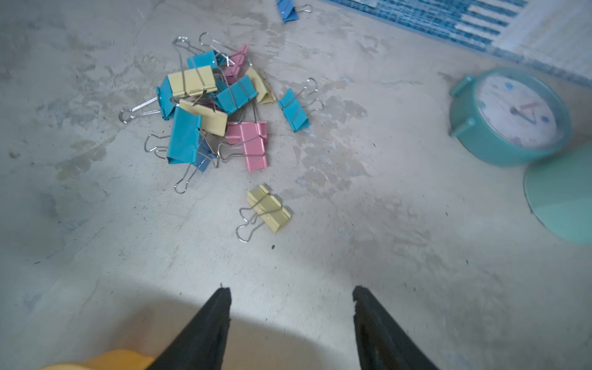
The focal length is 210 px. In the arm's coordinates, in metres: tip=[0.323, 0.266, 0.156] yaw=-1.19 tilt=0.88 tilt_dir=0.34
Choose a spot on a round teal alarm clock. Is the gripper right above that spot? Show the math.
Round teal alarm clock: pixel (513, 116)
Where the gripper would land: (286, 290)
Gap right in the picture: about 0.288 m
Gap up in the picture: about 0.195 m
Picture right, in the arm's axes = (cos(yaw), sin(yaw)) = (cos(-1.19), sin(-1.19)) = (0.372, -0.928)
Picture up, in the arm's axes = (-sin(yaw), cos(yaw)) = (0.928, 0.372)
Move = gap right * picture right + gap up * picture up = 0.288 * (0.372, -0.928) + 0.195 * (0.928, 0.372) = (0.288, -0.195) m
New position = tip + move = (0.323, 0.266) + (0.288, -0.195) = (0.611, 0.071) m
Distance to move = sqrt(0.288^2 + (-0.195)^2) = 0.348 m
Lined up (within 0.02 m)? 0.348 >= 0.02, so no
